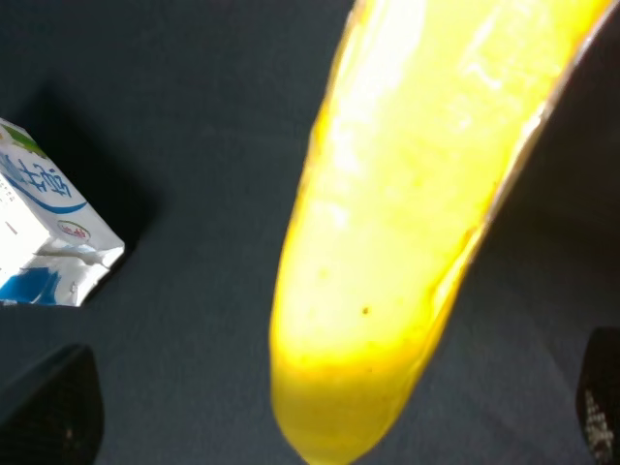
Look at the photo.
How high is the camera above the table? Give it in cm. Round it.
The lens's height over the table is 29 centimeters.

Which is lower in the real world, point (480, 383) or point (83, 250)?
The one that's lower is point (480, 383).

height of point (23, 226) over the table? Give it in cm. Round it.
Measured up from the table, point (23, 226) is at 8 centimeters.

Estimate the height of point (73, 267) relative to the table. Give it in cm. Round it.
Point (73, 267) is 5 centimeters above the table.

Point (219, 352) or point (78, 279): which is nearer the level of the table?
Of point (219, 352) and point (78, 279), point (219, 352) is lower.

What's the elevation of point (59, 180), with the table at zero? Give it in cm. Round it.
Relative to the table, the height of point (59, 180) is 4 centimeters.

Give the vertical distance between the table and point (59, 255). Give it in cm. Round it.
Point (59, 255) is 6 centimeters above the table.

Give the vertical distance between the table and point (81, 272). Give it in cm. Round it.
Relative to the table, the height of point (81, 272) is 4 centimeters.

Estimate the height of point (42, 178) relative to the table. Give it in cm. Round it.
Measured up from the table, point (42, 178) is at 5 centimeters.

